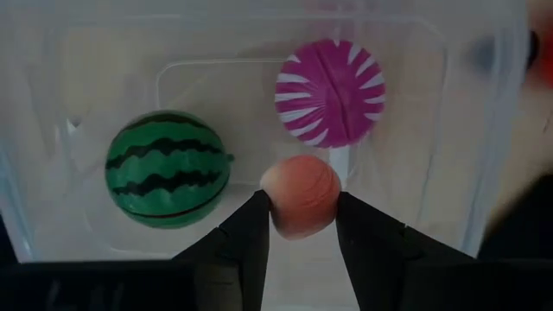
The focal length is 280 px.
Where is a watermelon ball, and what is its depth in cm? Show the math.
Position in the image: (168, 168)
Edges: (112, 141), (219, 196)
Size in pixels = sqrt((219 - 112)^2 + (196 - 141)^2) = 120 px
Real size: about 5.2 cm
Depth = focal length * real size / size in pixels = 280 * 5.2 / 120 = 12.1 cm
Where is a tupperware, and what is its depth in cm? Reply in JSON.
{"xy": [484, 130], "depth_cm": 17.1}
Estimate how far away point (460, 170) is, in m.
0.179
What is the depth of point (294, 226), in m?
0.104
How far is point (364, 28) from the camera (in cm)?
15.5
